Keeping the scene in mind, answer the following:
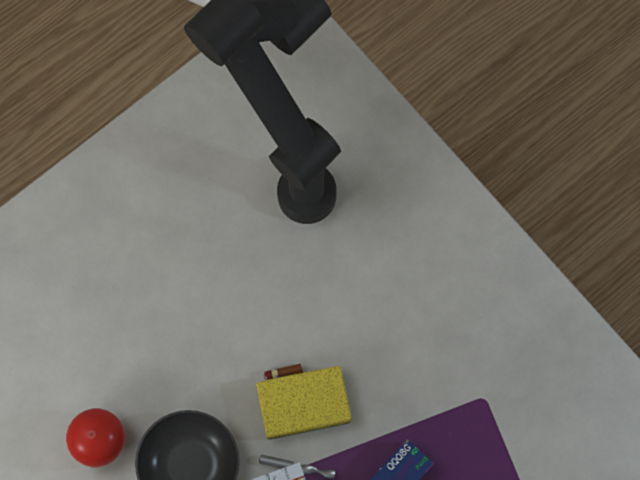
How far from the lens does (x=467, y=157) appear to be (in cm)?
269.6

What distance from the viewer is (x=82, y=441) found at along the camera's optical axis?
6.022 ft

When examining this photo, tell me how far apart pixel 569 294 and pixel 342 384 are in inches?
13.00

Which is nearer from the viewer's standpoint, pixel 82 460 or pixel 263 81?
pixel 263 81

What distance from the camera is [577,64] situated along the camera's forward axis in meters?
2.739

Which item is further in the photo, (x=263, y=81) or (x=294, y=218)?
(x=294, y=218)

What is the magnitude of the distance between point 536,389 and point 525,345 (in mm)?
60

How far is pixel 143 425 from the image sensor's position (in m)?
1.907

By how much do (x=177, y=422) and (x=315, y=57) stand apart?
1.773 feet

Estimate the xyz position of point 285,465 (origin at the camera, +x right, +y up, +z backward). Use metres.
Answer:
(-0.044, -0.291, -1.881)

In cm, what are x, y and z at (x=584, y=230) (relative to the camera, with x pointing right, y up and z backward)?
(48.2, 1.7, -266.1)

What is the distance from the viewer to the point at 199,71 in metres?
2.027

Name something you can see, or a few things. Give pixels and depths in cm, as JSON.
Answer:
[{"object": "battery", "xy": [283, 371], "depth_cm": 191.0}]

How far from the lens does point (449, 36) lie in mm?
2754

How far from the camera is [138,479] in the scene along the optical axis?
185.9 cm

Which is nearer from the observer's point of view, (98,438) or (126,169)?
(98,438)

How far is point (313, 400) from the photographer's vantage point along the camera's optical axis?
1.882m

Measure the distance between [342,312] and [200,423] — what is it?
238 mm
